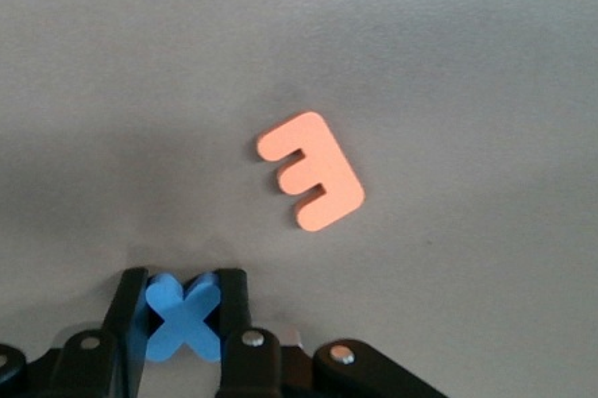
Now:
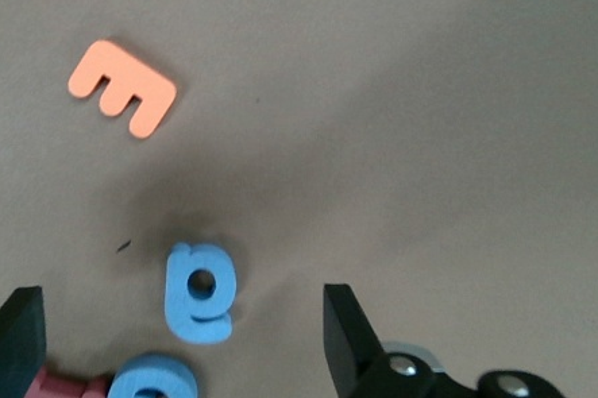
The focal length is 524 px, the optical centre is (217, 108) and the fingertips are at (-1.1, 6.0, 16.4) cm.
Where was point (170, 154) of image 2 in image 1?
[325, 261]
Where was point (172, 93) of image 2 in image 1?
[358, 201]
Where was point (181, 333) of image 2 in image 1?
out of view
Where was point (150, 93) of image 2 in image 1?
[336, 190]
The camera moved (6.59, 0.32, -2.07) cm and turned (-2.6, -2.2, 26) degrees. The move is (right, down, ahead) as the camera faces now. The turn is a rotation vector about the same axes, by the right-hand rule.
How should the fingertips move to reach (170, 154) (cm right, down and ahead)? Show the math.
In image 1: (325, 261)
Lens distortion: small
Corrected for the turn = (325, 261) rotated by (2.6, 2.2, -26) degrees = (395, 171)
Parallax in x = 395 - 170 = 225 px
Pixels from centre = 395 - 217 = 178 px
Depth = (focal length * move right - pixels from centre * move ahead) / parallax = (524 * 6.59 - 178 * (-2.07)) / 225 = (3453.16 - (-368.46)) / 225 = 3821.62 / 225 = 17.0 cm
Right of the camera = (x - centre x) * depth / focal length = (170 - 217) * 17.0 / 524 = -1.5 cm
Down from the camera = (y - centre y) * depth / focal length = (154 - 108) * 17.0 / 524 = 1.5 cm
Offset = (right, down, depth) - fingertips = (-1.5, 1.5, 17.0) - (-1.1, 6.0, 16.4) = (-0.4, -4.5, 0.6) cm
Is that point where the fingertips would close? no
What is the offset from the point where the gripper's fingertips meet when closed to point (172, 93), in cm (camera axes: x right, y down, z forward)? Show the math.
In image 1: (358, 201)
Lens distortion: small
Corrected for the turn = (358, 201) rotated by (2.6, 2.2, -26) degrees = (400, 102)
Parallax in x = 400 - 172 = 228 px
Pixels from centre = 400 - 217 = 183 px
Depth = (focal length * move right - pixels from centre * move ahead) / parallax = (524 * 6.59 - 183 * (-2.07)) / 228 = (3453.16 - (-378.81)) / 228 = 3831.97 / 228 = 16.8 cm
Right of the camera = (x - centre x) * depth / focal length = (172 - 217) * 16.8 / 524 = -1.4 cm
Down from the camera = (y - centre y) * depth / focal length = (93 - 108) * 16.8 / 524 = -0.5 cm
Offset = (right, down, depth) - fingertips = (-1.4, -0.5, 16.8) - (-1.1, 6.0, 16.4) = (-0.3, -6.5, 0.4) cm
Is that point where the fingertips would close? no
